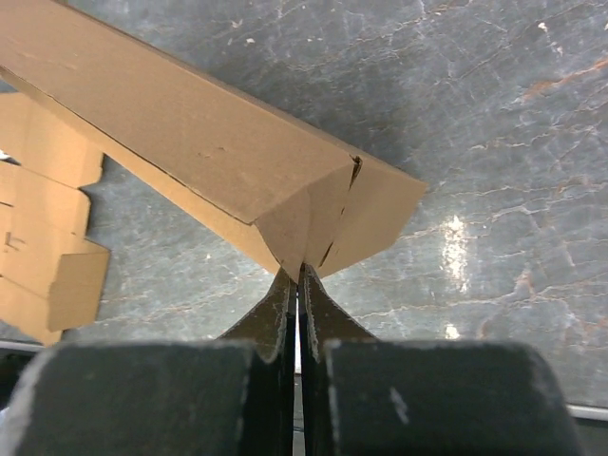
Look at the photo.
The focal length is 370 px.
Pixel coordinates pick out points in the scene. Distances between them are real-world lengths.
Q: distance between the spot at pixel (492, 237) and the spot at pixel (170, 234)?

33.8cm.

What's the distance to the spot at pixel (406, 48) from the camera position?

34.0cm.

i need the depth for the spot at pixel (404, 25)

33.9cm.

